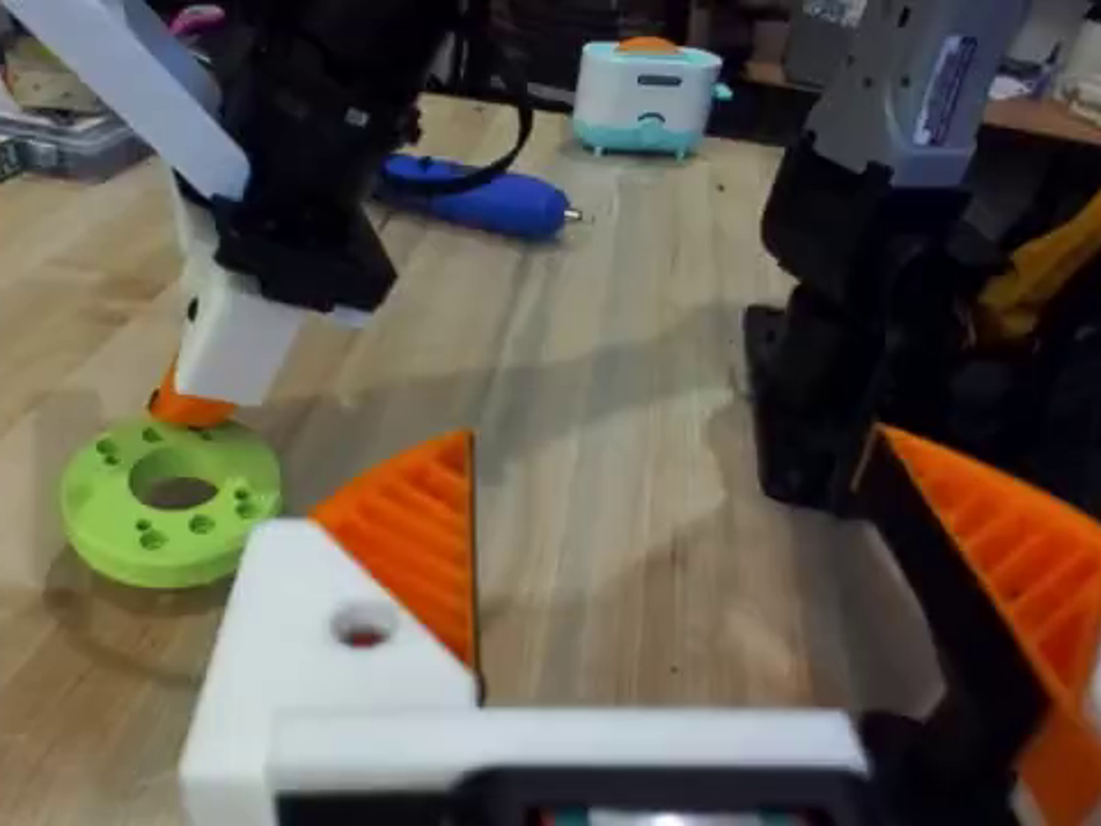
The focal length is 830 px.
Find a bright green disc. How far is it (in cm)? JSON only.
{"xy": [168, 492], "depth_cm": 37.6}
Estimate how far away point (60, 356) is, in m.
0.476
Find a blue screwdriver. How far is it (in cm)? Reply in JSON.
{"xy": [514, 207], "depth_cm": 63.3}
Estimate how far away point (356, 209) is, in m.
0.302
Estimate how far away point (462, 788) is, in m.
0.100
